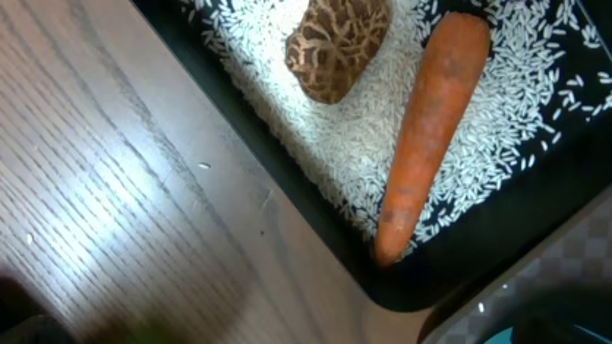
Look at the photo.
A gripper closing on the carrot @ (457,47) needs an opening of about 2.4cm.
From one end to the other, the carrot @ (457,47) is roughly 13.1cm.
Measured from the camera, the carrot @ (457,47) is 21.5cm away.
